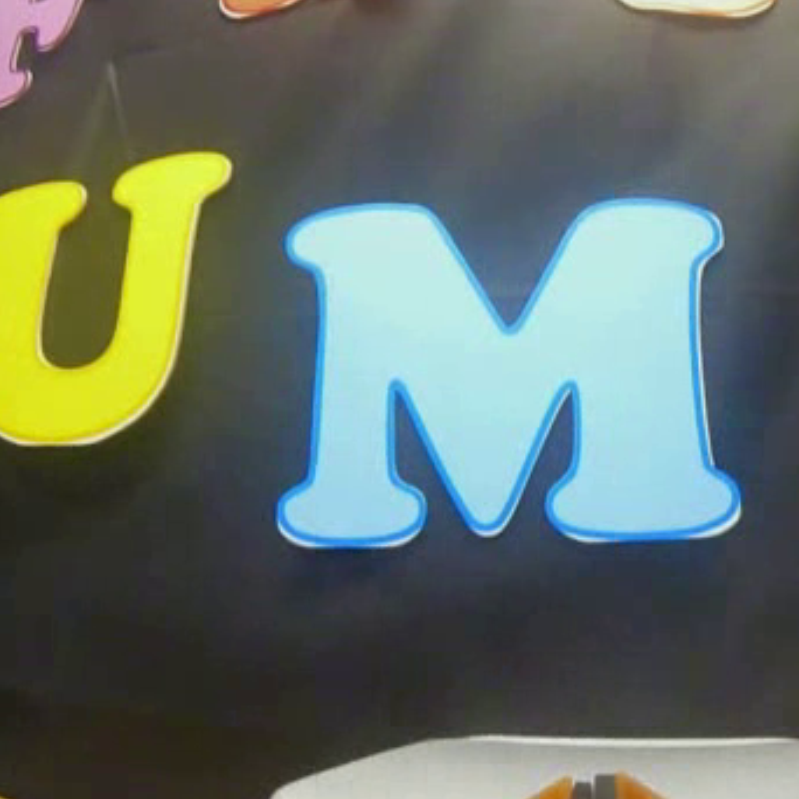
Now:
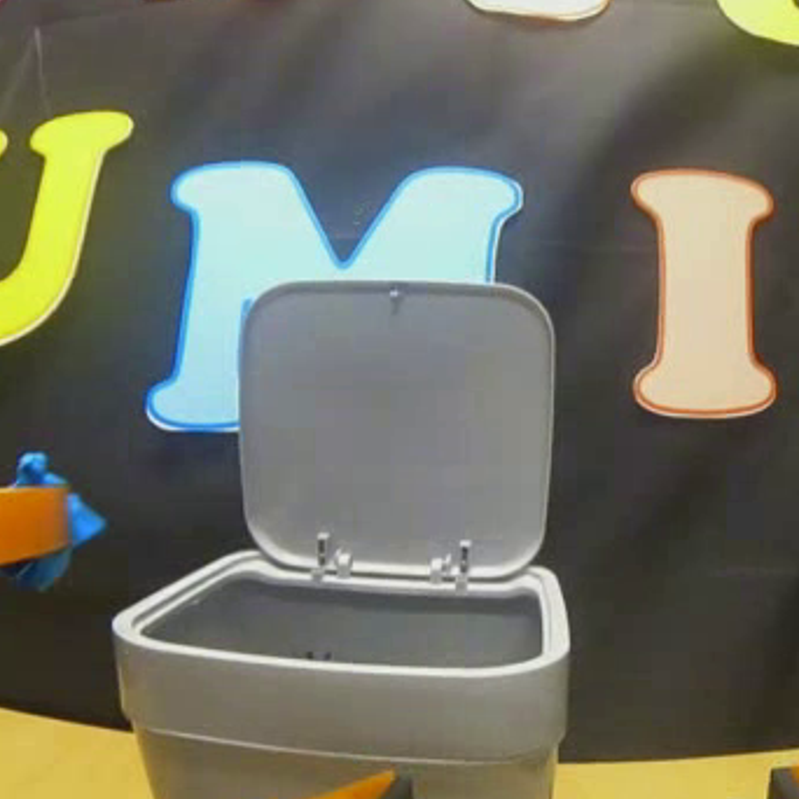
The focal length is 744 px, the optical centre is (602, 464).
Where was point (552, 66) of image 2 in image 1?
[728, 72]
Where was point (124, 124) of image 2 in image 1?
[222, 167]
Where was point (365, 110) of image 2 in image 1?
[513, 137]
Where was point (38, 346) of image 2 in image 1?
[144, 440]
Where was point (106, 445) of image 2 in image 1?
[232, 561]
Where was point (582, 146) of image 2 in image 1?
[781, 166]
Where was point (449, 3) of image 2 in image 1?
[594, 4]
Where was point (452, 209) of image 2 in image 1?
[639, 251]
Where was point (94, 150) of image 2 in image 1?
[189, 200]
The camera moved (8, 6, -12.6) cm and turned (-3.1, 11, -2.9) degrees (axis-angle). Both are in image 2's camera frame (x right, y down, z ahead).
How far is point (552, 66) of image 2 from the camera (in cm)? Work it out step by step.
In image 1: (728, 72)
Lens distortion: too large to triangulate
Estimated depth ≈ 69.7 cm
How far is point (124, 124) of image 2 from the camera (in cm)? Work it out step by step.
In image 1: (222, 167)
Lens distortion: too large to triangulate
Estimated depth ≈ 58.7 cm
